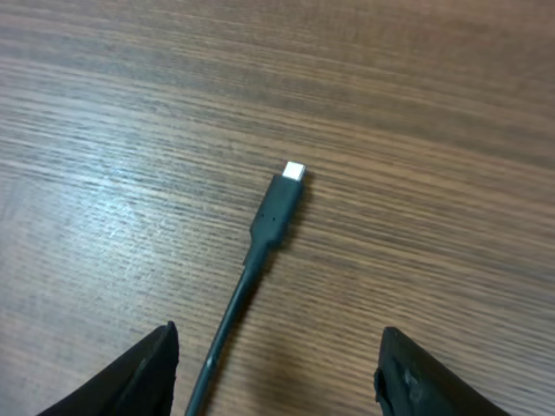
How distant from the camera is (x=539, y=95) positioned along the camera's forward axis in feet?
0.469

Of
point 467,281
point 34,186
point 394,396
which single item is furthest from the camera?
point 34,186

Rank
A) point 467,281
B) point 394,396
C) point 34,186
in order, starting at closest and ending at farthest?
1. point 394,396
2. point 467,281
3. point 34,186

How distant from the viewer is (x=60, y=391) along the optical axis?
133 millimetres

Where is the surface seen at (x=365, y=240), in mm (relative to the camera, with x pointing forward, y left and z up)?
(136, -32, -12)

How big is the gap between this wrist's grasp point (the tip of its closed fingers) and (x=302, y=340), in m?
0.038

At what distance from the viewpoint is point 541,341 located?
124 mm

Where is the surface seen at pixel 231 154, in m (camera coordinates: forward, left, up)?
(0.148, 0.018, 0.021)

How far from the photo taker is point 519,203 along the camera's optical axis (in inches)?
5.29

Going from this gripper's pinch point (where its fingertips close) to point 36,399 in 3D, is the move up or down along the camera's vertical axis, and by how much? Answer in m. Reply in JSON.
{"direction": "down", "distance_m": 0.034}

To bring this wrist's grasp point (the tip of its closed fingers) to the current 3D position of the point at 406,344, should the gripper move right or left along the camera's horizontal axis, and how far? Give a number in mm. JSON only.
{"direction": "right", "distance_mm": 28}

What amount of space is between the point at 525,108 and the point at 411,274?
7.9 cm

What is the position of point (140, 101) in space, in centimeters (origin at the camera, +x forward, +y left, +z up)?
(15.6, 5.7, 4.5)

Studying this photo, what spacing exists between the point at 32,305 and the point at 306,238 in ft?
0.349

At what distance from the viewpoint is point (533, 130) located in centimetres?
14.0

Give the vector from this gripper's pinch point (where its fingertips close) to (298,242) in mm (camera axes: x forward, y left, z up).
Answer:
(43, -8, 22)

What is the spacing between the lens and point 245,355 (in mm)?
131

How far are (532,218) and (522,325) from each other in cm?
3.8

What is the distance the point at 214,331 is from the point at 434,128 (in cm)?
11.1

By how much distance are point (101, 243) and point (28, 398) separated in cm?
6.0

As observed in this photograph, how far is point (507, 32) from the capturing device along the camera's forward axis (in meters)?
0.150

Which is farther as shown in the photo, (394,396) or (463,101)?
(463,101)

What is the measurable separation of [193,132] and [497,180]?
117mm

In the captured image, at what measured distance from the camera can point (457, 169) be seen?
13.9 centimetres

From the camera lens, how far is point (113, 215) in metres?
0.146

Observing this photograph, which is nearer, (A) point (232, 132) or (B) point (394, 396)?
(B) point (394, 396)

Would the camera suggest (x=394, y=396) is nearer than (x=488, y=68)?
Yes
